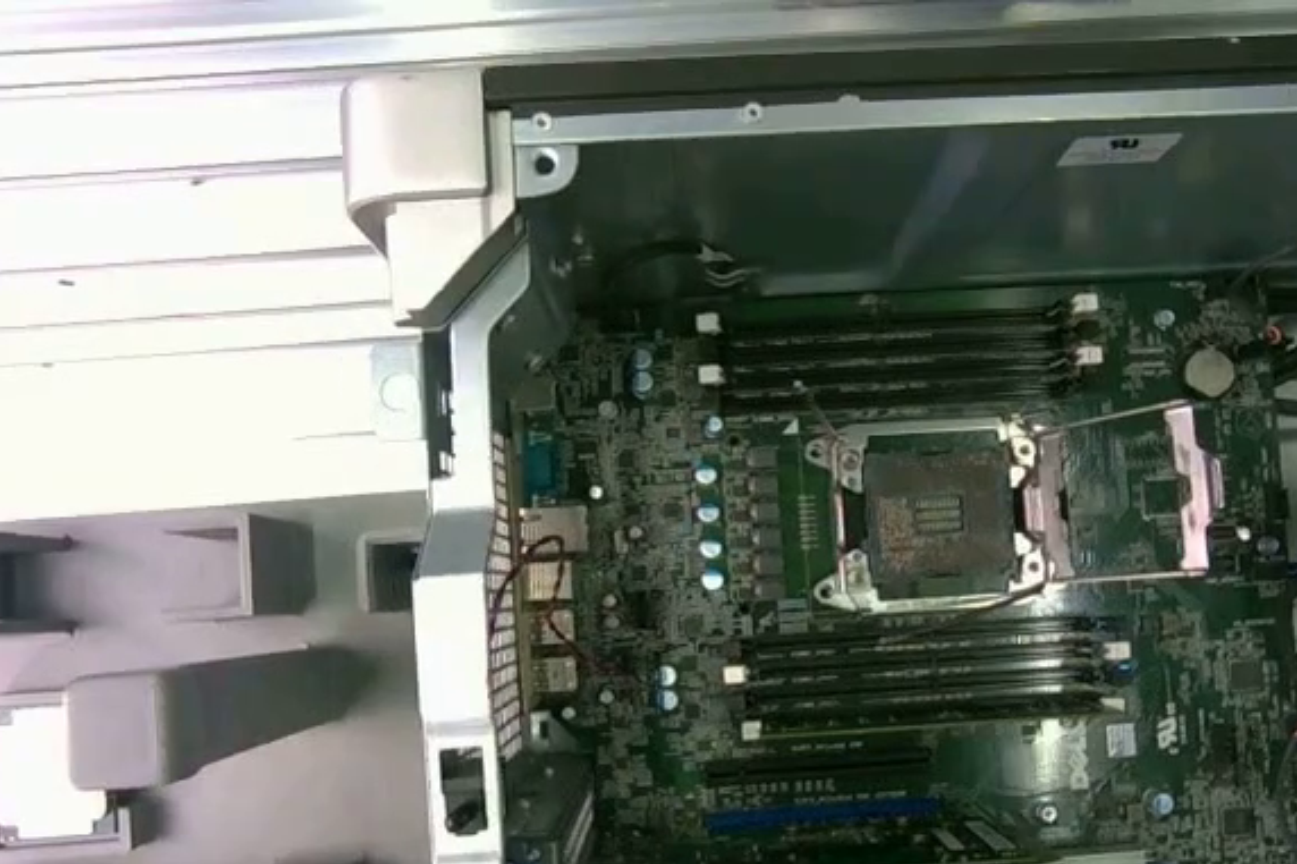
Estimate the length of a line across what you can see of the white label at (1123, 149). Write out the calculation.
Real size ~ 3.2 cm
Endpoints: (1064, 152), (1170, 148)
Size in pixels = sqrt((1170 - 1064)**2 + (152 - 148)**2) = 106 px
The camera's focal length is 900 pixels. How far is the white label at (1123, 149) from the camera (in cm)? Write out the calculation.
Distance = focal length * real size / size in pixels = 900 * 3.2 / 106 = 27.2 cm
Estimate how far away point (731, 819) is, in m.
0.351
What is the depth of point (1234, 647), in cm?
36.1
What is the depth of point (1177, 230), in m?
0.317
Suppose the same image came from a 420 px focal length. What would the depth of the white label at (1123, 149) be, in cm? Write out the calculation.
Distance = focal length * real size / size in pixels = 420 * 3.2 / 106 = 12.7 cm
